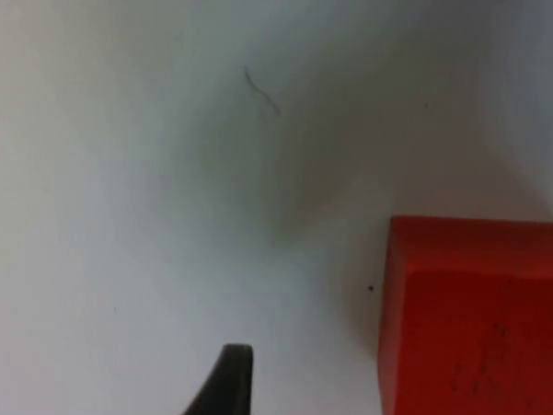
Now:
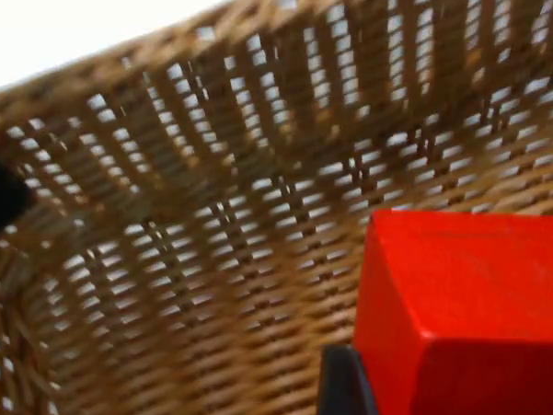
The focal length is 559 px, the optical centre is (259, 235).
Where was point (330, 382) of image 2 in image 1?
on the gripper
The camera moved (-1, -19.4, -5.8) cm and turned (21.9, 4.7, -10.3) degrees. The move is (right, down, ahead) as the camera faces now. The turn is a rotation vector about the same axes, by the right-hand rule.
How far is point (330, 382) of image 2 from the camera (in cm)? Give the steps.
Match in image 1: it moves with the camera, so can't triangulate
Depth ≈ 9.9 cm
